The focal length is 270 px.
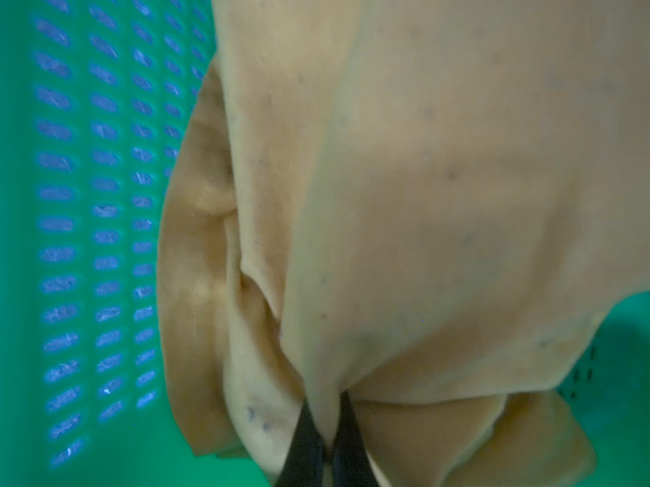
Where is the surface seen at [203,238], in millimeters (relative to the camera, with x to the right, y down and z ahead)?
(-49, -2, 113)

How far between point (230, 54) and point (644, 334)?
213 millimetres

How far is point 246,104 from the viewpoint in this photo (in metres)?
0.091

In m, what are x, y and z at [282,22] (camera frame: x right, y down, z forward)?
(-0.013, -0.064, 0.086)

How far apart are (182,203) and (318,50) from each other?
0.231 feet

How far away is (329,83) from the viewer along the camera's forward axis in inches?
3.44

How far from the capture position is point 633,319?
128 millimetres

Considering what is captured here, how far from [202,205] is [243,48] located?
54 millimetres

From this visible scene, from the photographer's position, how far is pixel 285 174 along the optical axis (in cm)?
9.7

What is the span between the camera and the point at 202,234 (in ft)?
0.371

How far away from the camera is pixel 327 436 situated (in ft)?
0.242

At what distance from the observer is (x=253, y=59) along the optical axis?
8.9 cm

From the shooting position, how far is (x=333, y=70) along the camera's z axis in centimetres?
8.6

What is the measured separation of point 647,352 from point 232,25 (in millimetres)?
222

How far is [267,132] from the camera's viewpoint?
0.094 metres

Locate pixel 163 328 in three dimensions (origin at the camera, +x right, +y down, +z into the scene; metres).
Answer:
(-0.067, 0.033, 0.117)
